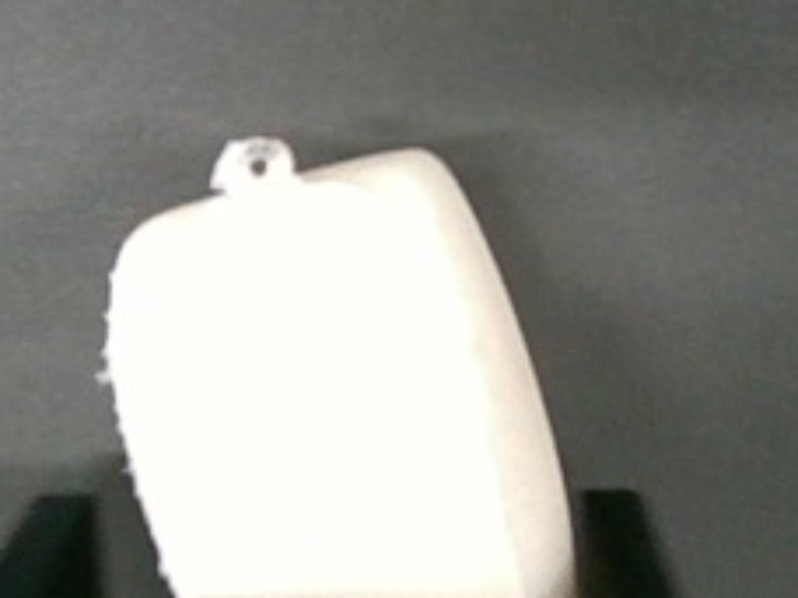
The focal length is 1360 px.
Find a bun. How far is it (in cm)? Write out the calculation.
Location: (344, 473)
Edges: (152, 532), (546, 423)
Span in pixels = √((546 - 152)² + (532 - 423)²) = 409 px
Real span ≈ 4.1 cm
Distance = focal length · real span / span in pixels = 1360 · 4.1 / 409 = 13.6 cm
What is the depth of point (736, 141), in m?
0.149
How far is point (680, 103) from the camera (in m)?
0.148
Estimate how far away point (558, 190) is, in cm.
15.1
